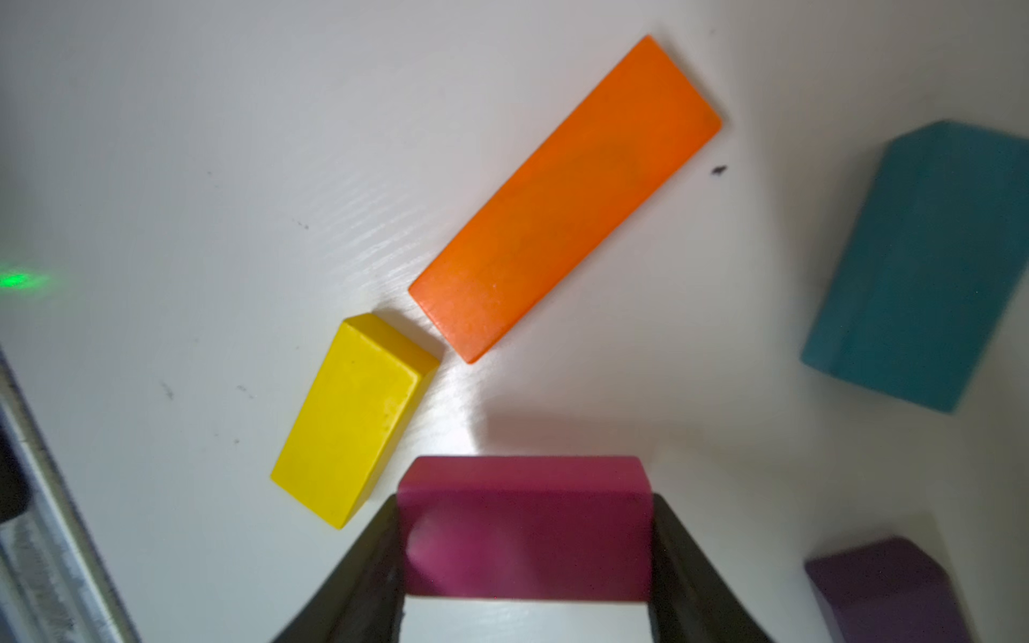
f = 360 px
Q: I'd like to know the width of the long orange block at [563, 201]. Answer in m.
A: Probably around 0.027 m.
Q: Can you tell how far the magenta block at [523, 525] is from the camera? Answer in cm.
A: It's about 8.7 cm away.
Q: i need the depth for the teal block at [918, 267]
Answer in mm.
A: The teal block at [918, 267] sits about 81 mm away.
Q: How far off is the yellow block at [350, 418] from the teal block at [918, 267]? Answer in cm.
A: Just about 14.6 cm.
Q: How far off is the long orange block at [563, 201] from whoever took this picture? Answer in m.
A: 0.092 m or so.
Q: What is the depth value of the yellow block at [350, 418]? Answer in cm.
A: The yellow block at [350, 418] sits about 10.5 cm away.
